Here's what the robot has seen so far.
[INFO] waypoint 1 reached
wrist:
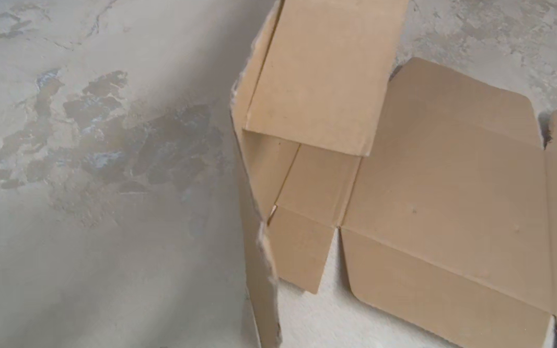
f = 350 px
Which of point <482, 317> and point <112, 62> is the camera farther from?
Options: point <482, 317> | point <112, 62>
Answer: point <112, 62>
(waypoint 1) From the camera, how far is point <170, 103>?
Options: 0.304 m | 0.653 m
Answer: 0.304 m
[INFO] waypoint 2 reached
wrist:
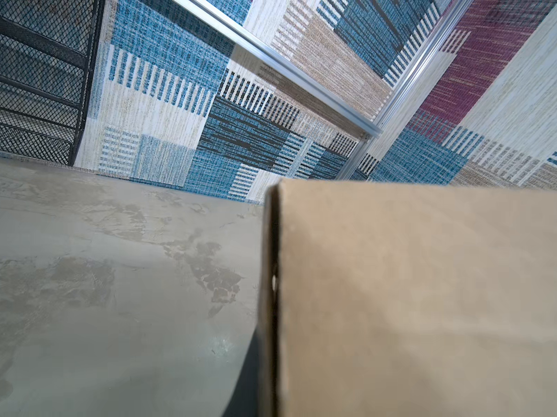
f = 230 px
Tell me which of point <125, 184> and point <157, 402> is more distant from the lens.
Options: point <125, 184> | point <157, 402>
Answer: point <125, 184>
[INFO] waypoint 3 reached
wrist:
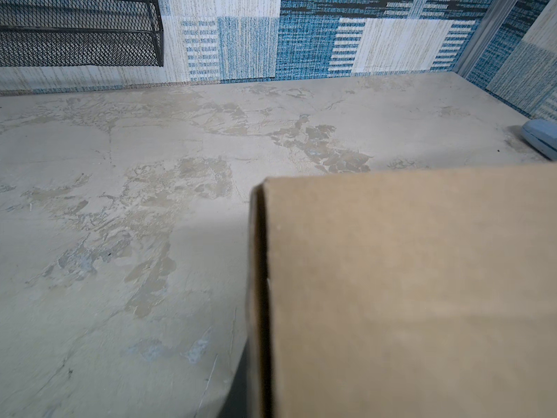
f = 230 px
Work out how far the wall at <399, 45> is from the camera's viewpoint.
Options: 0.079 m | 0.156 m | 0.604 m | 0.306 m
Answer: 0.604 m
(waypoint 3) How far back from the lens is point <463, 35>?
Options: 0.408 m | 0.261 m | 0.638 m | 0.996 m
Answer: 0.638 m
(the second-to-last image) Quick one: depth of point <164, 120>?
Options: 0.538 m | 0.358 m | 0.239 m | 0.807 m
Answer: 0.538 m
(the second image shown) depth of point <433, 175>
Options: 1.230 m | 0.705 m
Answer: 0.705 m
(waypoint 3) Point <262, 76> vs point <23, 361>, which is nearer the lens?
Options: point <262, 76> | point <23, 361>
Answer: point <23, 361>
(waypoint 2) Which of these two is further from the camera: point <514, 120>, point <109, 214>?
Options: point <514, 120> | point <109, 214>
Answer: point <514, 120>
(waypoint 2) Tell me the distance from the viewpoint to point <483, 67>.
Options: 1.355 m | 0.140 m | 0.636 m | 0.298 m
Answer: 0.636 m
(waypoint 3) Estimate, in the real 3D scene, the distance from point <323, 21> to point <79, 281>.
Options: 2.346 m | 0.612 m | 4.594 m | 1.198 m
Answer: 0.612 m
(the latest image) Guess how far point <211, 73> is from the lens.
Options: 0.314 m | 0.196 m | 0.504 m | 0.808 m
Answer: 0.504 m
